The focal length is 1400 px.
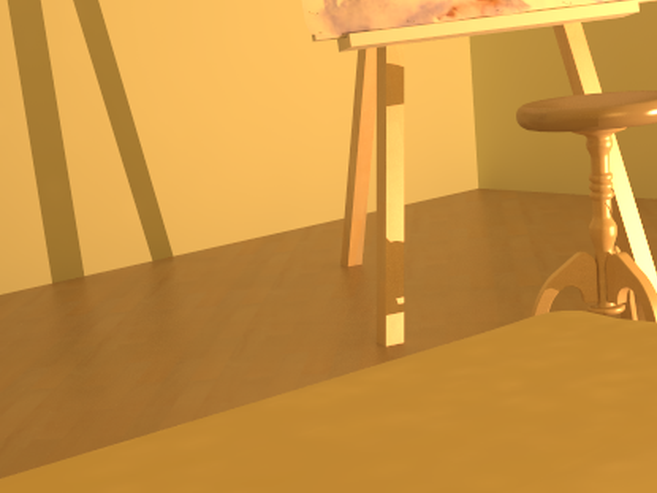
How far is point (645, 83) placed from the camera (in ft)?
16.8

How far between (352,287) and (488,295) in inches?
17.4

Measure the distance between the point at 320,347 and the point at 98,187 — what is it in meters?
1.52

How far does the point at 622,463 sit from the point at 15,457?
70.3 inches

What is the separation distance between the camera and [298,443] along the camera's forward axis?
4.39 ft

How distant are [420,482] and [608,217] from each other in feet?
6.82

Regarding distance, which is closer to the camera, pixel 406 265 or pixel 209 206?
pixel 406 265

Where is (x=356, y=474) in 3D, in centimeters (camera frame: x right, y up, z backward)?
(3, -20, -124)

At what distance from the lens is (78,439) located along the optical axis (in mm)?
2839

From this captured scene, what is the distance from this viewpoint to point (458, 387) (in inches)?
58.3

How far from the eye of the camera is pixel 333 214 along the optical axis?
5.35 meters

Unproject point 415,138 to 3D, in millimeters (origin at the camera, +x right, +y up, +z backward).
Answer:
(336, 419, -5591)

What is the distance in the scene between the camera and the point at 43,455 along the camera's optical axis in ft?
9.03

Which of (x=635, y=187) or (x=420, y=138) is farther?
(x=420, y=138)

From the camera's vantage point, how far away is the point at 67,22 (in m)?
4.56

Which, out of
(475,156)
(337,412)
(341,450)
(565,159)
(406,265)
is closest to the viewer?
(341,450)

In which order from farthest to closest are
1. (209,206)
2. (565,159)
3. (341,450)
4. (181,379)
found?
(565,159)
(209,206)
(181,379)
(341,450)

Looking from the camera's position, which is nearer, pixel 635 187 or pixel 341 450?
pixel 341 450

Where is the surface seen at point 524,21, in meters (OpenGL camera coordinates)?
(0.47, 0.54, -3.51)

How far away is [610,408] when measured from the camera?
1.37 meters

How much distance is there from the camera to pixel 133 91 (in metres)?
4.74

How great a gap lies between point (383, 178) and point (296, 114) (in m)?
1.82

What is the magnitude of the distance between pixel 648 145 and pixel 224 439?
4025 millimetres
